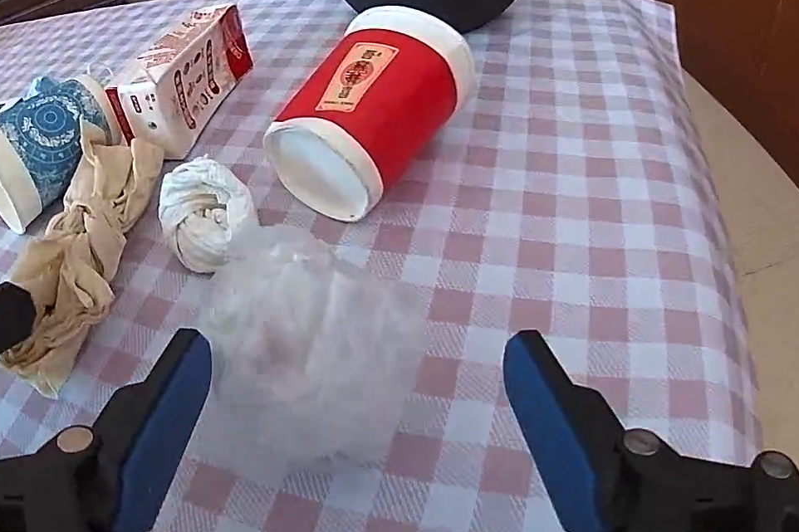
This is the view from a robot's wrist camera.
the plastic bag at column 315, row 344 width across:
2.3 in.
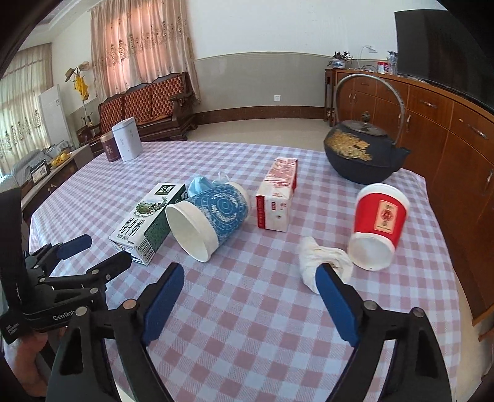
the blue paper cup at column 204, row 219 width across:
2.3 in.
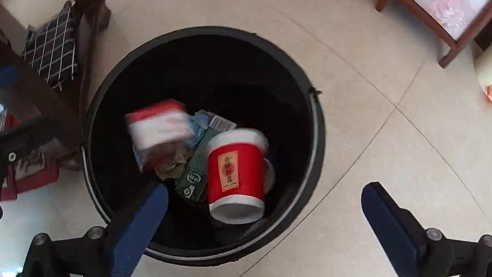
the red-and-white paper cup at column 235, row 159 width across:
2.5 in.
